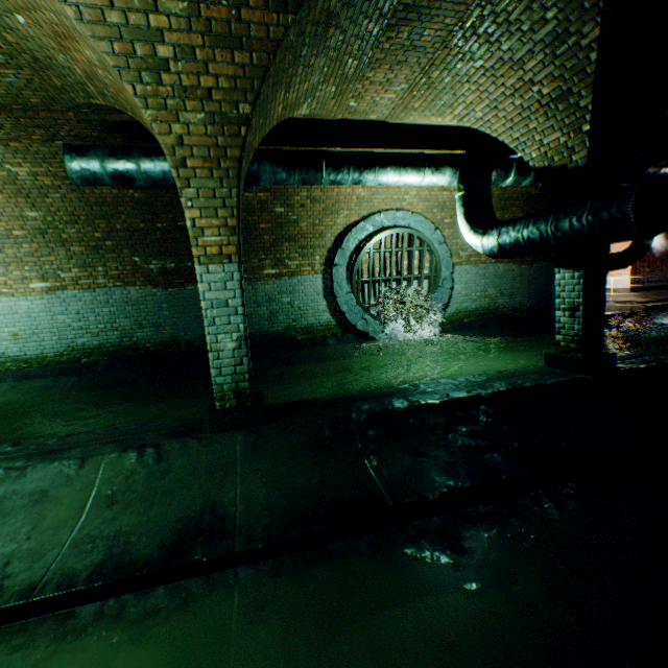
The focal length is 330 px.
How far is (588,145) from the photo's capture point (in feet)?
13.8

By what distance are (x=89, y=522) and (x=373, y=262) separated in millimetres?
7871

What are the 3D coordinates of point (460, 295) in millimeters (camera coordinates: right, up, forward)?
(3749, 1126, 9875)

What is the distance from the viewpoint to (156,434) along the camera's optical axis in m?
3.70

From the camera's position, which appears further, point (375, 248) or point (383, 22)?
point (375, 248)

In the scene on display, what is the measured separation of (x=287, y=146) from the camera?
6473 mm

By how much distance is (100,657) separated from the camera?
6.07 feet

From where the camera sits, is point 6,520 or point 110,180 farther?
point 110,180

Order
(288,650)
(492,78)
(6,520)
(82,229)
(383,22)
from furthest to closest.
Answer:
(82,229) > (492,78) > (383,22) > (6,520) > (288,650)

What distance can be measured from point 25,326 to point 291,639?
346 inches

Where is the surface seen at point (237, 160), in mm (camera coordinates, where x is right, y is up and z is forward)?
(-964, 1736, 3336)

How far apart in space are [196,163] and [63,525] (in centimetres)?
337

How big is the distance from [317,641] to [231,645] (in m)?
0.48

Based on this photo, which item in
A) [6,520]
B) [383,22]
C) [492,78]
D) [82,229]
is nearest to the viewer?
[6,520]

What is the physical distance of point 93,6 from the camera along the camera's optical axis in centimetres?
252

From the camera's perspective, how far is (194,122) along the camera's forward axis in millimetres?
3119

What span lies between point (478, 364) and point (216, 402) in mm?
6045

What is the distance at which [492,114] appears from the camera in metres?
4.93

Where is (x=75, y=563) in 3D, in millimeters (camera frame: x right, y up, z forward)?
(-1831, -1624, 2367)

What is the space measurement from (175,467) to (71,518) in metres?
0.83

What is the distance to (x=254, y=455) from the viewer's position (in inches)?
133

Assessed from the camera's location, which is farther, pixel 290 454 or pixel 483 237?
pixel 483 237

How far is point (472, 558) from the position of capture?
2.32 metres
